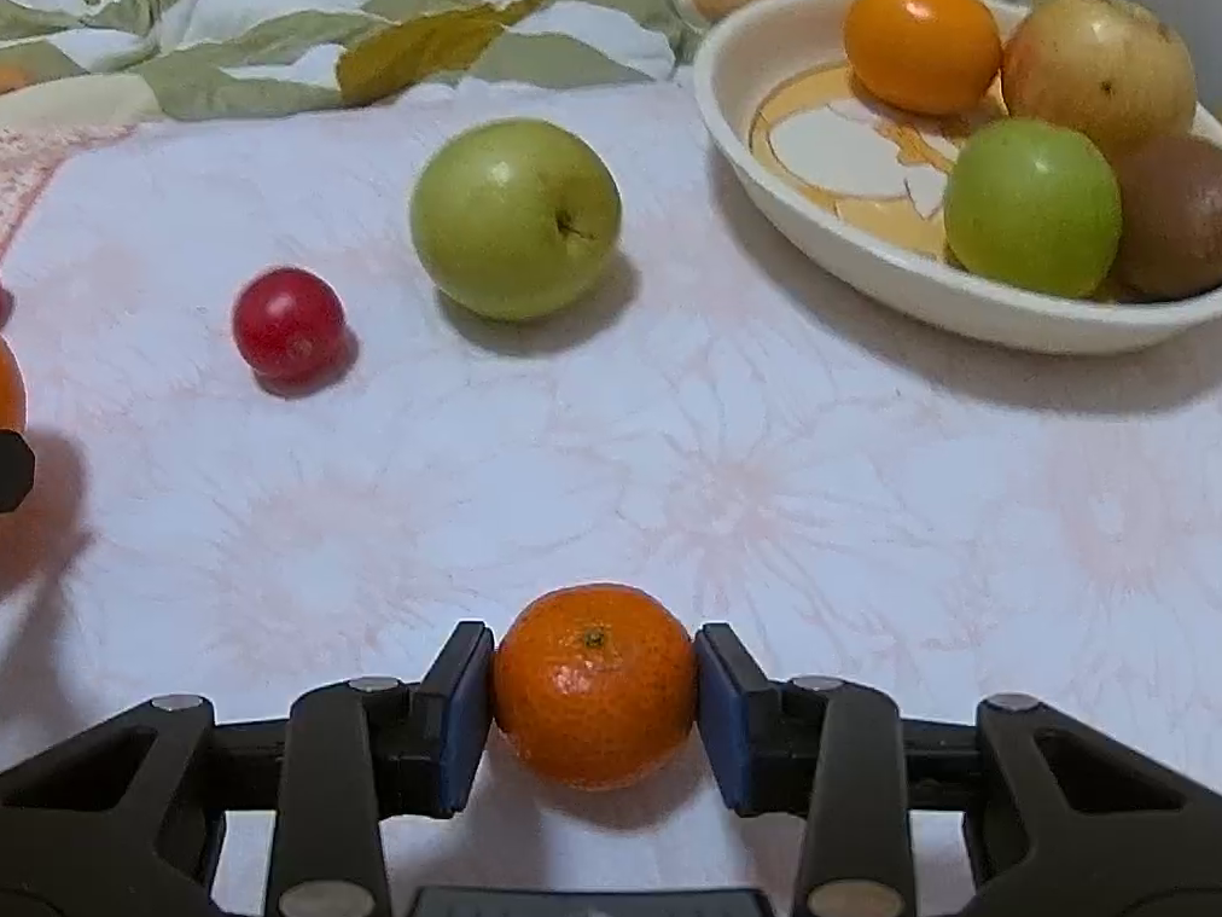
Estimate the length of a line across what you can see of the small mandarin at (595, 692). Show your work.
Physical size ≈ 3.2 cm
Edges: (595, 584), (595, 790)
Size in pixels = 790 − 584 = 206 px
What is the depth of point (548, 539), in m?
0.200
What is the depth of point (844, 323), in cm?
24.2
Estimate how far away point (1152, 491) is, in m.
0.201
